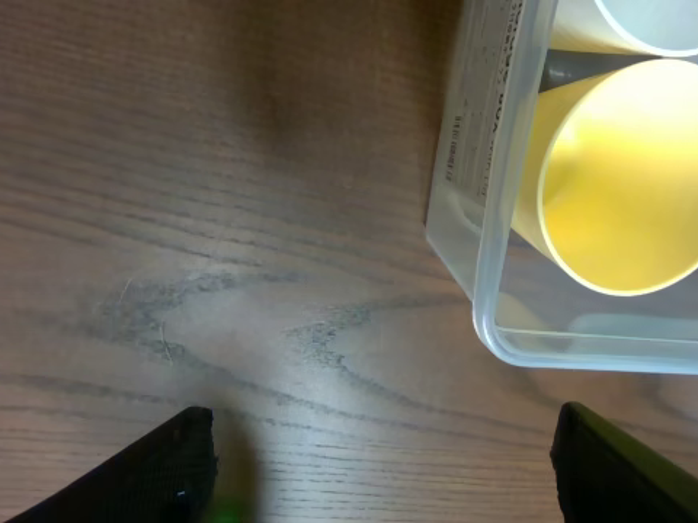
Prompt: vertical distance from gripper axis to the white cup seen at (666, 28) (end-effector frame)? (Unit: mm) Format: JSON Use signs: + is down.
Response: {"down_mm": -74}

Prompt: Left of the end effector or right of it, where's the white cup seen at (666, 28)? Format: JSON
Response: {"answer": "right"}

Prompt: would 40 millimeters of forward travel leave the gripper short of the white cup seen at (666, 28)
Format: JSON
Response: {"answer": true}

